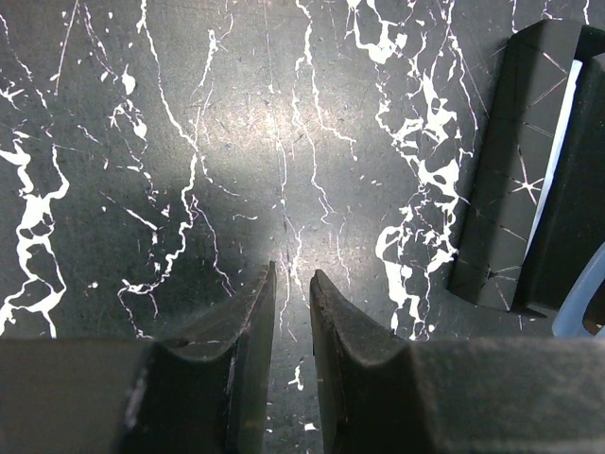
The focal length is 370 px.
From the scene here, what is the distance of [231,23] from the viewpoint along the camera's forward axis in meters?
0.184

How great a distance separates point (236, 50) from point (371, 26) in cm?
7.5

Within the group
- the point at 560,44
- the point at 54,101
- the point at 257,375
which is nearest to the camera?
the point at 257,375

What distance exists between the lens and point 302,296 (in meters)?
0.214

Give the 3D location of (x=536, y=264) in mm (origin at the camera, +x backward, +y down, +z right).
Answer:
(-246, 23, 161)

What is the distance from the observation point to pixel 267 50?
0.190m

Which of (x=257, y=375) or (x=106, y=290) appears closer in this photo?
(x=257, y=375)

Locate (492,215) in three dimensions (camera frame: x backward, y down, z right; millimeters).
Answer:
(-208, -8, 111)

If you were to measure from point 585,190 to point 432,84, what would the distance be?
0.418ft

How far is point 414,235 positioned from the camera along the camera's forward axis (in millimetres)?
225

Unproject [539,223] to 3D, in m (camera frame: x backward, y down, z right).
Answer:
(-0.244, -0.004, 0.162)

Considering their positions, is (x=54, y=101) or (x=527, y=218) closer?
(x=54, y=101)

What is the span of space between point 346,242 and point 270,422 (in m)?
0.117

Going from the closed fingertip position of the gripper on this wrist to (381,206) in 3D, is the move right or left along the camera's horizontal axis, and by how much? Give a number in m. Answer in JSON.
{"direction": "right", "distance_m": 0.052}

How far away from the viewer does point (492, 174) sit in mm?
213

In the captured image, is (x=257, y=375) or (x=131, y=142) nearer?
(x=257, y=375)

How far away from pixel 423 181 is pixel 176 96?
14.5 cm

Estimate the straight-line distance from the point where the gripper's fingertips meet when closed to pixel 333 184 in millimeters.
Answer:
77

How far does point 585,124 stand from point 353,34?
0.163 metres

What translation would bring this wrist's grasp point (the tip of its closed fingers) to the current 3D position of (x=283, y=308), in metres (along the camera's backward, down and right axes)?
(-0.063, 0.026, -0.005)

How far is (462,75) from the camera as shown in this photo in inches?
8.51

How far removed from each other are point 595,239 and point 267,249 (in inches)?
8.48

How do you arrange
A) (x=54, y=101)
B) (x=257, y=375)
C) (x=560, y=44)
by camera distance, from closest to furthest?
(x=257, y=375) → (x=54, y=101) → (x=560, y=44)

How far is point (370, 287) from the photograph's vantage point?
22.3 centimetres

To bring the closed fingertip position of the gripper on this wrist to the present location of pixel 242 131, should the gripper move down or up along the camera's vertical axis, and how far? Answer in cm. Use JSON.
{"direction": "up", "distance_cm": 7.0}

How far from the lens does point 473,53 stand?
0.708 ft

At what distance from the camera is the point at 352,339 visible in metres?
0.078
